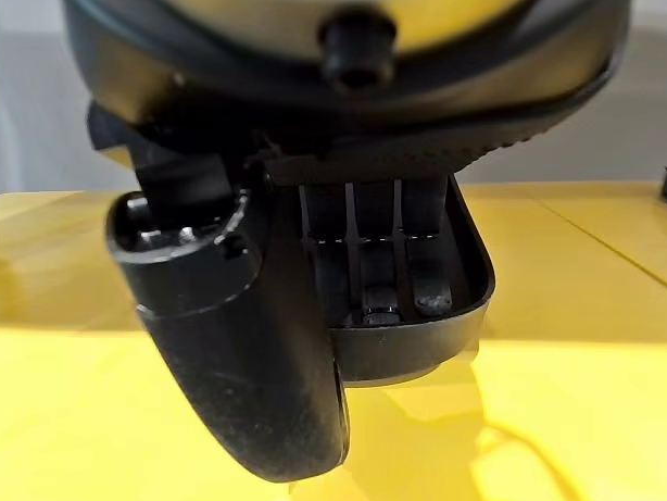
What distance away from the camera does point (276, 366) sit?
0.073m

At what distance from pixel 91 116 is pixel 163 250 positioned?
0.029 meters

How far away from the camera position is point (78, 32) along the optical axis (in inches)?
1.98

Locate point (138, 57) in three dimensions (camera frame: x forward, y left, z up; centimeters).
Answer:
(4.9, 2.9, 2.8)

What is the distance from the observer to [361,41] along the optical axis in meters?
0.048

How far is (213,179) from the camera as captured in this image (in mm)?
60

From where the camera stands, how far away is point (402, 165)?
6.9 centimetres

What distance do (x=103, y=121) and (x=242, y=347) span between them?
0.050 m

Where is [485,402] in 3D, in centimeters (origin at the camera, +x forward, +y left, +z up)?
(14.1, -6.6, -6.7)

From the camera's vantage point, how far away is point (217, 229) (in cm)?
6.2

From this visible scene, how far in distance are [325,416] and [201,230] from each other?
0.056 m

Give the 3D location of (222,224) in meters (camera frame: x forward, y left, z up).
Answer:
(0.063, 0.021, 0.005)

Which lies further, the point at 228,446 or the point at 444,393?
the point at 444,393

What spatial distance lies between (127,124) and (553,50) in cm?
6.8

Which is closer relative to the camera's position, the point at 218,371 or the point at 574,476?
the point at 218,371

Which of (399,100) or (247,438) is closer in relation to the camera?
(399,100)

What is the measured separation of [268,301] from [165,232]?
24 mm

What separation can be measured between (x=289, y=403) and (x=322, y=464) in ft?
0.077

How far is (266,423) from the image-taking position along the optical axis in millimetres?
75

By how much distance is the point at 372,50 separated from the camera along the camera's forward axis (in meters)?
0.048

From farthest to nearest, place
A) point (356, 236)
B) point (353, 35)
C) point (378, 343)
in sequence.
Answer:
point (356, 236)
point (378, 343)
point (353, 35)

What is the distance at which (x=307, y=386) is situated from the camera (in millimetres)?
77

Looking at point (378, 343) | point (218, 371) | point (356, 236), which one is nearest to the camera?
point (218, 371)
